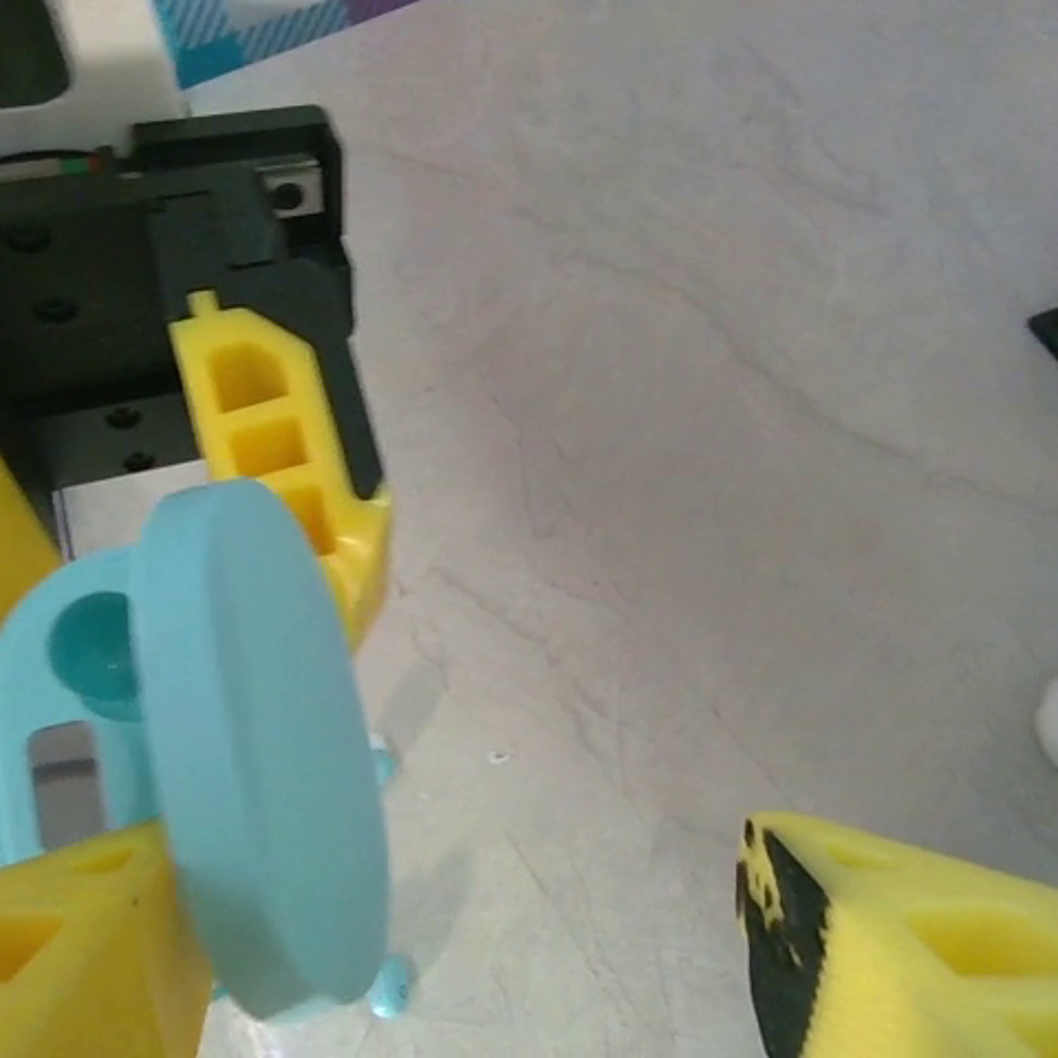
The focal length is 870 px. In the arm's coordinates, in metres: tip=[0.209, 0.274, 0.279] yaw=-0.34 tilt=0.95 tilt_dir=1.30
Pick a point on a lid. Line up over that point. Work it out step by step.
Lid: pixel (258, 752)
Going straight down, the gripper lands at: (542, 956)
Error right in the image ≈ -0.018 m
Error up in the image ≈ 0.007 m
Image right, in the arm's axes = (cos(yaw), sin(yaw)) = (cos(-0.34), sin(-0.34)) = (0.943, -0.333)
Image up, in the arm's axes = (-sin(yaw), cos(yaw)) = (0.333, 0.943)
Move = error right * image right + error up * image up = -0.018 * (0.943, -0.333) + 0.007 * (0.333, 0.943) = (-0.015, 0.013) m
Goal = tip + move = (0.209, 0.274) + (-0.015, 0.013) = (0.194, 0.287) m
Distance to move = sqrt((-0.015)^2 + 0.013^2) = 0.01985 m
Lined up already (within 0.02 m)? 0.01985 < 0.02, so yes
